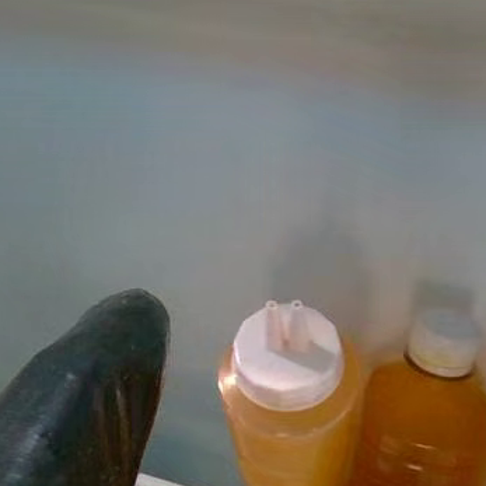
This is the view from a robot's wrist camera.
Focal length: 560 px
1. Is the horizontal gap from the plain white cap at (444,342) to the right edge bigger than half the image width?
No
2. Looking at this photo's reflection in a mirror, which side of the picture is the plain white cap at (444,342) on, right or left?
Left
